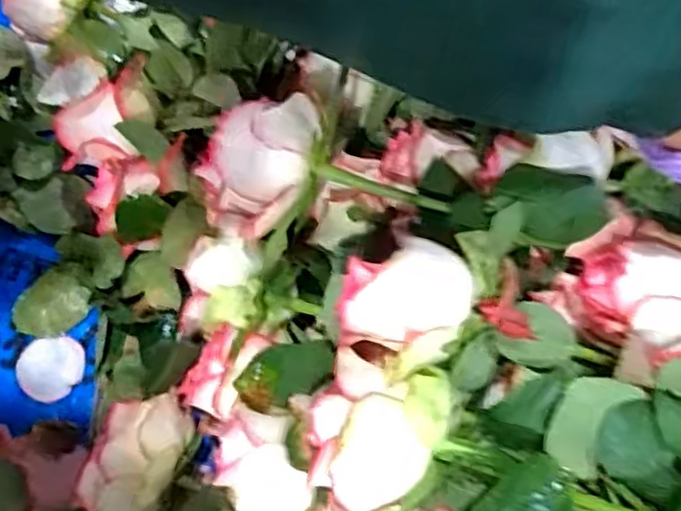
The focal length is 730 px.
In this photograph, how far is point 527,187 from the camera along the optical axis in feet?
0.98

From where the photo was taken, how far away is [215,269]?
342mm

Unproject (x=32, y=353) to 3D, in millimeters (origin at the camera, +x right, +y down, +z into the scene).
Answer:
(-170, 54, 404)

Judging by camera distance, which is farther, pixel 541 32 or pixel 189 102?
pixel 189 102

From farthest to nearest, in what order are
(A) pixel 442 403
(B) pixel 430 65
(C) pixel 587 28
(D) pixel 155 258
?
(D) pixel 155 258, (A) pixel 442 403, (B) pixel 430 65, (C) pixel 587 28

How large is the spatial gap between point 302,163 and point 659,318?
0.508 feet

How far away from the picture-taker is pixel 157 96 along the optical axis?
406 millimetres

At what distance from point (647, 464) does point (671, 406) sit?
0.02 meters

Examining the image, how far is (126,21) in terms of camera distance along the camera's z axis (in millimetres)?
429

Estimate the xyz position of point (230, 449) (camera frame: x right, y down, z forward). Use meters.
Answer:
(-0.046, 0.081, 0.305)

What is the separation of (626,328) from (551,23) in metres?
0.14

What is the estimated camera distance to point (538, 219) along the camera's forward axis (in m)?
0.30

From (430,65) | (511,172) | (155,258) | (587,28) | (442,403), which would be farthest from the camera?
(155,258)

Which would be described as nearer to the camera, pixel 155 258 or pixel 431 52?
pixel 431 52

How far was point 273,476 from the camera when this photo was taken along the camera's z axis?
0.30 meters

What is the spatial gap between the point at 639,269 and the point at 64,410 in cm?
30.2

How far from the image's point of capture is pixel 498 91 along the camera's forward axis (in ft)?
0.67

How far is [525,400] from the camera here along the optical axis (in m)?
0.29

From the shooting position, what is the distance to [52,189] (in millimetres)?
422

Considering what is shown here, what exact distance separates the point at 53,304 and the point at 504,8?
0.31 m

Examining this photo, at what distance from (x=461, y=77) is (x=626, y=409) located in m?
0.16

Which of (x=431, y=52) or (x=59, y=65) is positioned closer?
(x=431, y=52)

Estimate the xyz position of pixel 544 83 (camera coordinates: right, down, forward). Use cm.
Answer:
(5.5, -4.7, 19.7)
